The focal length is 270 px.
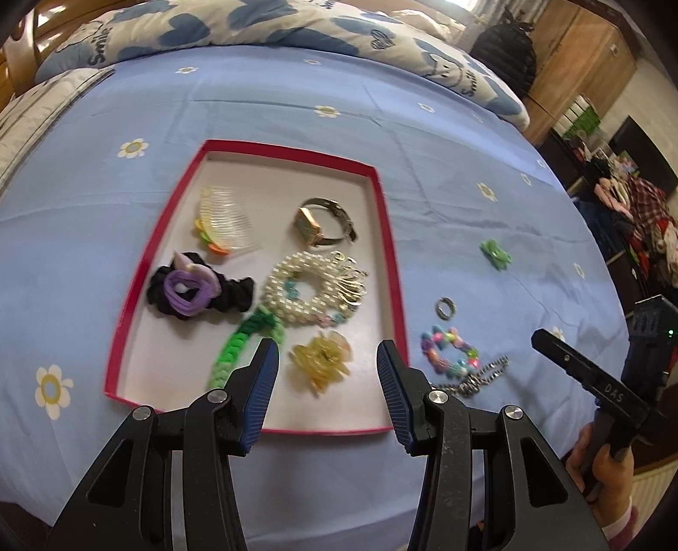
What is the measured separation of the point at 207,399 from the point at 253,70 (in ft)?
2.025

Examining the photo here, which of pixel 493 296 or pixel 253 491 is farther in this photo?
pixel 493 296

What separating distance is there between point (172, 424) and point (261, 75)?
1.950ft

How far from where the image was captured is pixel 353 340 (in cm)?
21.3

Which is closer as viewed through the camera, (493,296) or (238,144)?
(238,144)

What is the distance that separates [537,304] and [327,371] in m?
0.345

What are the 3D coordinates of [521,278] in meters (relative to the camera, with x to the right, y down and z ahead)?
(0.283, 0.004, 0.341)

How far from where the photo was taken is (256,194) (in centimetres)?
26.5

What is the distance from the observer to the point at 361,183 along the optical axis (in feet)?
1.062

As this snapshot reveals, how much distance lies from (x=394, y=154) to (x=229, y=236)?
29.4 centimetres

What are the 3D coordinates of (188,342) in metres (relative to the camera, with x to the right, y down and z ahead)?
(-0.111, 0.049, 0.171)

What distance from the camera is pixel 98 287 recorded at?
16.1 cm

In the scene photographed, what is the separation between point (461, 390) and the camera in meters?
0.216

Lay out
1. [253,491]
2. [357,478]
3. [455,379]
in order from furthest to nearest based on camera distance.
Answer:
1. [455,379]
2. [357,478]
3. [253,491]

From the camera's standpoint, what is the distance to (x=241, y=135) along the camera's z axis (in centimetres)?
31.0

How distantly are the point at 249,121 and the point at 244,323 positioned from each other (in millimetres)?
306

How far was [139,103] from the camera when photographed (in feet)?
0.959

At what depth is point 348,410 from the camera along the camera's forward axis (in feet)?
0.595

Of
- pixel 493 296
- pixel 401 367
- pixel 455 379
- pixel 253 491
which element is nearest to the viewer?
pixel 401 367

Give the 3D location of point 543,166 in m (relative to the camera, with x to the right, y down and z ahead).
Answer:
(0.812, -0.431, 0.754)

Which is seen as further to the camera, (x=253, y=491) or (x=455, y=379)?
(x=455, y=379)

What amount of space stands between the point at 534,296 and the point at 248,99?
1.843ft

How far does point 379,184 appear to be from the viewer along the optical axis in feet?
0.965
